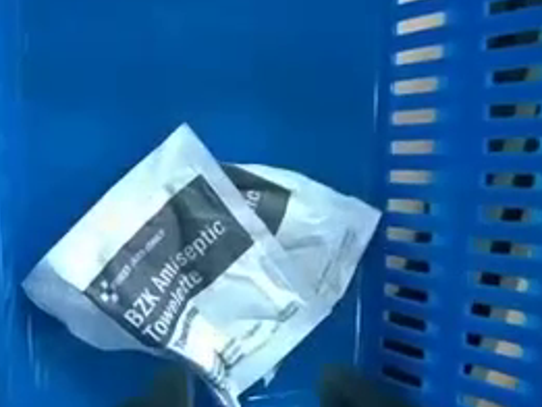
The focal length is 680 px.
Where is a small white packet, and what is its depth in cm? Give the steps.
Pixel: (171, 281)
Edges: (98, 202), (268, 372)
Apparent size = sqrt((268 - 98)^2 + (372 - 202)^2) = 240 px
Actual size ≈ 5.1 cm
Depth = focal length * actual size / apparent size = 680 * 5.1 / 240 = 14.4 cm
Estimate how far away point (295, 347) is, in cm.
16.2
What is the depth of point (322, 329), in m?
0.16
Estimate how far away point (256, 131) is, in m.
0.15
